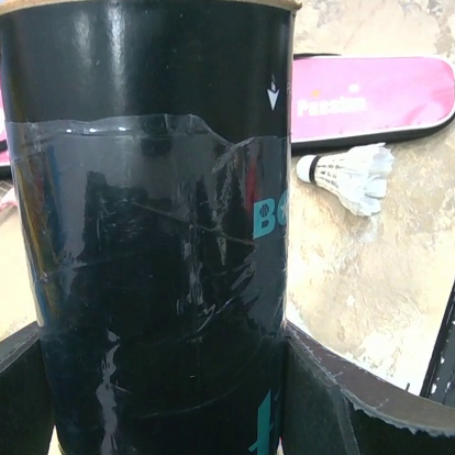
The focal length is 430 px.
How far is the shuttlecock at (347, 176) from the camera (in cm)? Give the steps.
Real size ≈ 5.4 cm
Opposite edges: (343, 153), (353, 212)
Size in pixels = √((353 - 343)² + (212 - 153)²) = 60 px
Depth = focal length × real size / size in pixels = 430 × 5.4 / 60 = 38.7 cm
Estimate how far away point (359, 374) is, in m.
0.093
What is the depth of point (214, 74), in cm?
7.5
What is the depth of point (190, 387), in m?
0.091
